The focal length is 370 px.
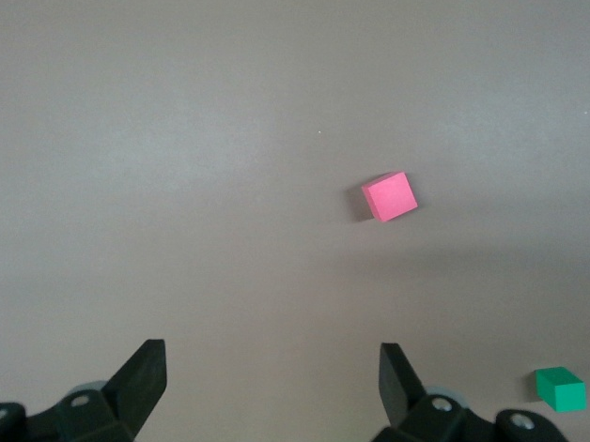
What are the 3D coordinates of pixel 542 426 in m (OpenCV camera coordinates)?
(0.065, 0.054, 0.094)

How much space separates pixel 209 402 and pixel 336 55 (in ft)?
2.124

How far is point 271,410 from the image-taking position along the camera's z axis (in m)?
0.667

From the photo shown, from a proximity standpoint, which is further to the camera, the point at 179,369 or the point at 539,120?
the point at 179,369

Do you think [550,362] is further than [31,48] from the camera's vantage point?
Yes

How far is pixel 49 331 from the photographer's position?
0.656 metres

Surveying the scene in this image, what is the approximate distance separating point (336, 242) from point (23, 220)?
54.5cm

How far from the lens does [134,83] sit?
23.51 inches

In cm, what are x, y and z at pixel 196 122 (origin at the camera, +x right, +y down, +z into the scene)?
(-16.2, -16.3, 60.3)

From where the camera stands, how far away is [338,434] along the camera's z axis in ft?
2.199

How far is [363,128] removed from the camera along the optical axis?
1.964ft

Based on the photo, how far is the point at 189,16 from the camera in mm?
582

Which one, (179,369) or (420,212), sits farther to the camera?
(179,369)

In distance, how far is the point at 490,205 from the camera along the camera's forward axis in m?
0.610

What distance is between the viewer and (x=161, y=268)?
636 millimetres

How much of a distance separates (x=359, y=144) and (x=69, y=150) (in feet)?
1.603

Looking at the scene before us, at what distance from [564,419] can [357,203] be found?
55.5 cm
